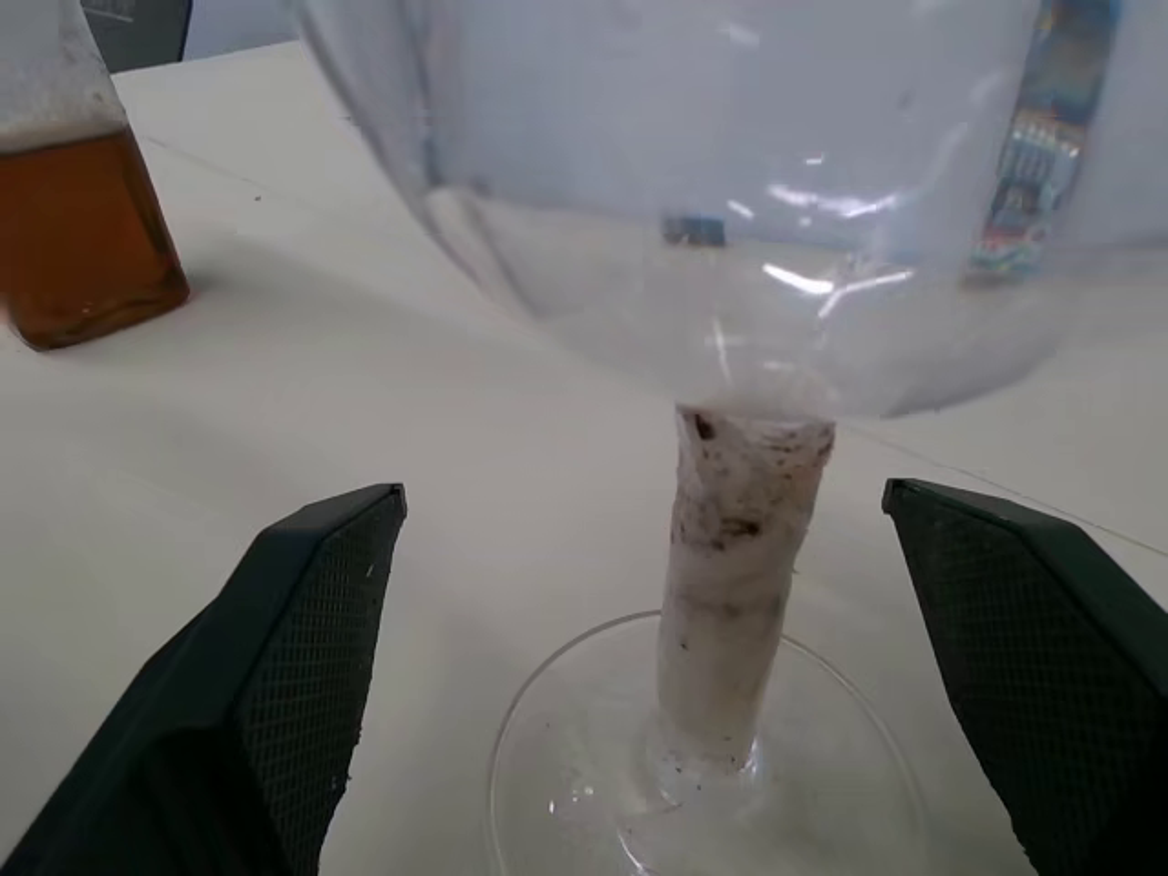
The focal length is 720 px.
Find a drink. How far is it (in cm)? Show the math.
Pixel: (92, 269)
Edges: (44, 148), (109, 332)
Size in the image = √((109 − 44)² + (332 − 148)²) = 195 px
Real size ≈ 6.0 cm
Depth = focal length × real size / size in the image = 720 × 6.0 / 195 = 22.2 cm
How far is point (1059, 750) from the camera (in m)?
0.066
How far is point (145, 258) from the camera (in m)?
0.250
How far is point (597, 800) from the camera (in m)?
0.116
